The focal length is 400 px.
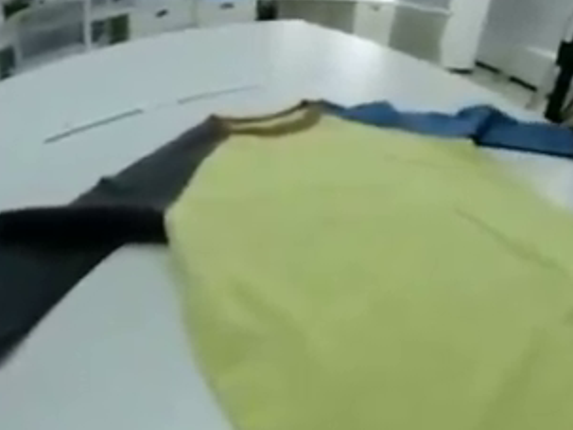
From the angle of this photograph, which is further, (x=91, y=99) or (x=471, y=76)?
(x=471, y=76)

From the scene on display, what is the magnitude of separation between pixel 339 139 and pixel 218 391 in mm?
287

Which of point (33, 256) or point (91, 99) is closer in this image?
point (33, 256)

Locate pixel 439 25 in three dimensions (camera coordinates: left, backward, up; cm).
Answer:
(-146.8, -370.0, 207.1)

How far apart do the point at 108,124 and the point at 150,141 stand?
95mm

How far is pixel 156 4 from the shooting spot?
2077 mm

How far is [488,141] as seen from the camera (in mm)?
449

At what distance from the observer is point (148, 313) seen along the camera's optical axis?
0.223 m

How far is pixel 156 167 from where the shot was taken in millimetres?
352

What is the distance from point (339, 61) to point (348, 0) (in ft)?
8.225

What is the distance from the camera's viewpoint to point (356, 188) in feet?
1.079

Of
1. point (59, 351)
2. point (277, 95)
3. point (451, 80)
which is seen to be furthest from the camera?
point (451, 80)

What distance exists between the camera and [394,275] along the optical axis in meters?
0.247

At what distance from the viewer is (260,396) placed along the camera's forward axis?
0.178 metres

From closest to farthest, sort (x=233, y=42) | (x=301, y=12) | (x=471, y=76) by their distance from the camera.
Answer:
(x=233, y=42), (x=301, y=12), (x=471, y=76)

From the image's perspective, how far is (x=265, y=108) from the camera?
0.486 meters

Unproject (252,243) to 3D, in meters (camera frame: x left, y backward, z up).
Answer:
(0.022, -0.265, -0.018)

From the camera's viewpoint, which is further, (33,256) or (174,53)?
(174,53)

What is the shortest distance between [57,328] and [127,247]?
0.078 meters

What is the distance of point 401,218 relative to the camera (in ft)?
0.977

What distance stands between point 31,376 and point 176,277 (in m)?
0.111

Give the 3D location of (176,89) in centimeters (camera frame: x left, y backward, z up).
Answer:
(16.2, -55.1, 18.4)

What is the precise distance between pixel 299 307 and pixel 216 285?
0.168 ft
